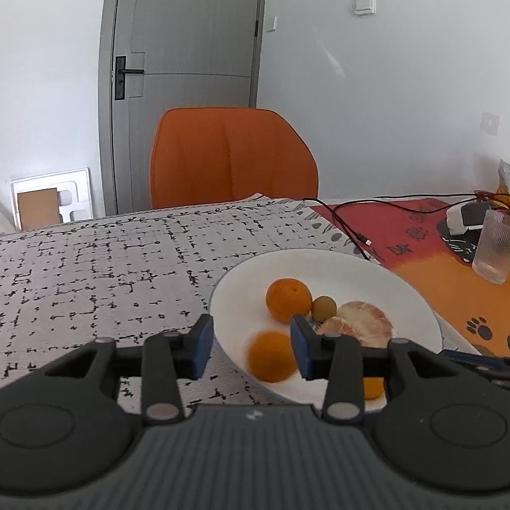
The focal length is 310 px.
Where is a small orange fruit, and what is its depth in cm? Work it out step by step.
Pixel: (287, 295)
Edges: (268, 308), (308, 289)
Span in the image = sqrt((308 - 268)**2 + (308 - 289)**2) = 44 px
Real span ~ 4.0 cm
Distance from the camera = focal length * real span / span in the image = 310 * 4.0 / 44 = 28.2 cm
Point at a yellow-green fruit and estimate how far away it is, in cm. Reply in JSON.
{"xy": [324, 308], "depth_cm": 27.6}
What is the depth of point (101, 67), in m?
1.217
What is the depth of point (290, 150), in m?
0.839
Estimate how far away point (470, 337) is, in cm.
28.5
